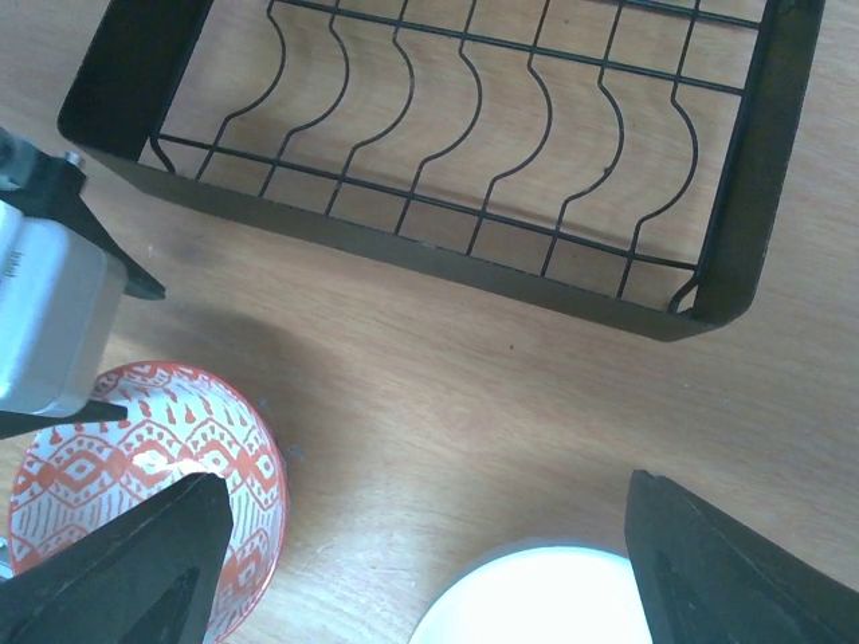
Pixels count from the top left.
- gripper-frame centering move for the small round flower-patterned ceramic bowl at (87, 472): Left: 5.9 in, down: 3.5 in.
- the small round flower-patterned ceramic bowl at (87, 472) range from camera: 9.0 in.
